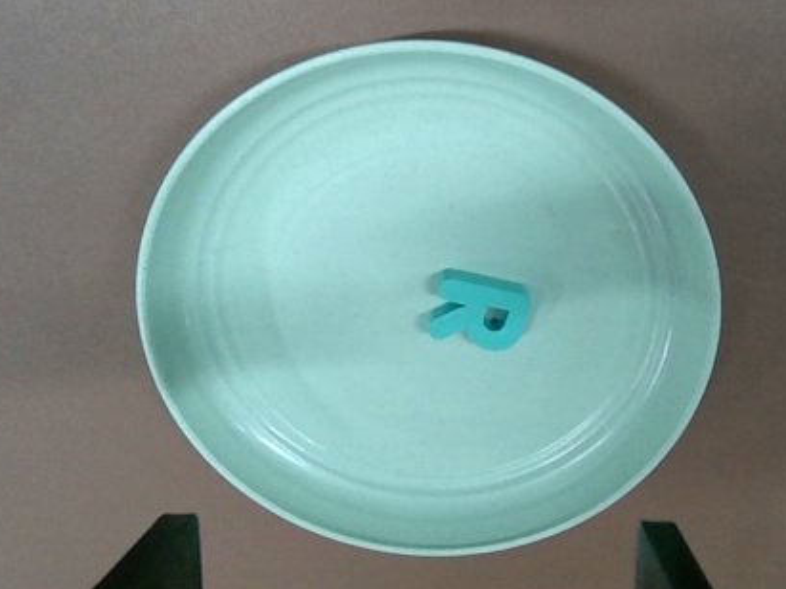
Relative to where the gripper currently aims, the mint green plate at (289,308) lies six centimetres to the left and four centimetres up.
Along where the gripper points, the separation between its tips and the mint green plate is twelve centimetres.
